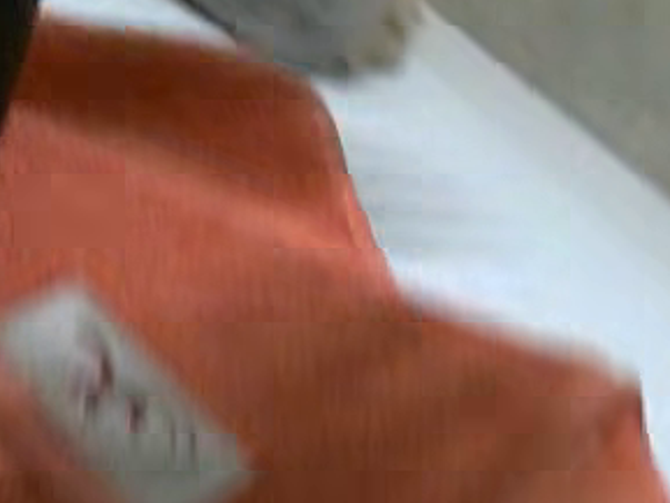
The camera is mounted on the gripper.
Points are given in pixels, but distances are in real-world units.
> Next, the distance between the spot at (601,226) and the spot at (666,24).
253 millimeters.
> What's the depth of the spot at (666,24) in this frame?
701 millimeters.
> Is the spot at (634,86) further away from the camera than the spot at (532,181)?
Yes.
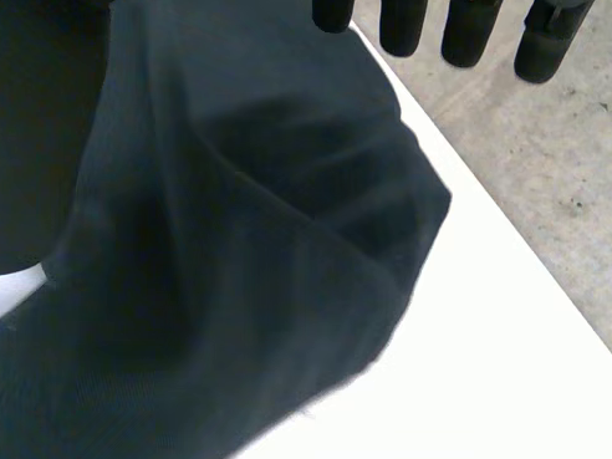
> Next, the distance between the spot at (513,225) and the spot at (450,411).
411 millimeters.
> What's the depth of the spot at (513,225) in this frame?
637 millimeters.
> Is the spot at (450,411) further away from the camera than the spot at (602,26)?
No.
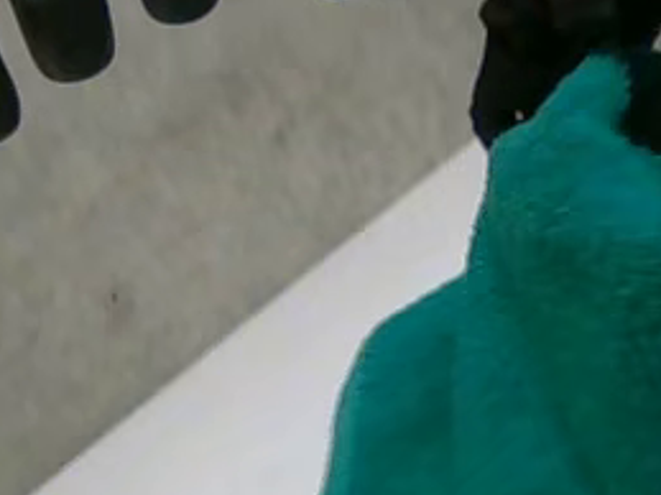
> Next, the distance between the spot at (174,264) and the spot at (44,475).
187 millimeters.
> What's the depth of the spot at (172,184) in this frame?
786 millimeters.
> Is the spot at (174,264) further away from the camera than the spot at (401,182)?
No.
